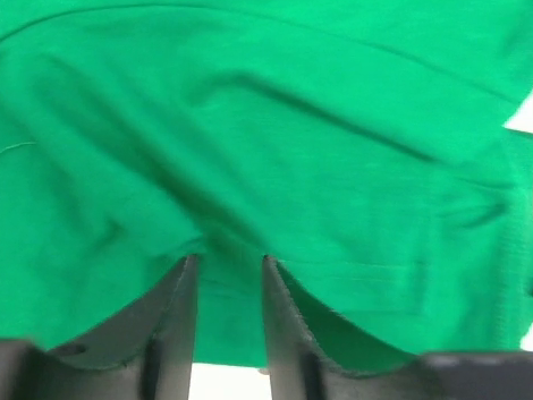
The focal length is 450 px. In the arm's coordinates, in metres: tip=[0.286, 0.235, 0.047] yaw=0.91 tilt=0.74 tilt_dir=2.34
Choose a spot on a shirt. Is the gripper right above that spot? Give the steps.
Shirt: pixel (201, 105)
Where the gripper would land: (220, 250)
Error right in the image ≈ -0.007 m
Error up in the image ≈ 0.055 m
Image right, in the arm's axes = (cos(yaw), sin(yaw)) = (cos(0.91), sin(0.91)) = (0.614, 0.790)
Image up, in the arm's axes = (-sin(yaw), cos(yaw)) = (-0.790, 0.614)
Move = error right × image right + error up × image up = -0.007 × (0.614, 0.790) + 0.055 × (-0.790, 0.614) = (-0.048, 0.028) m
New position = tip + move = (0.286, 0.235) + (-0.048, 0.028) = (0.238, 0.263) m
Distance to move = √((-0.048)² + 0.028²) = 0.056 m
Lined up (within 0.02 m)? 0.056 ≥ 0.02, so no
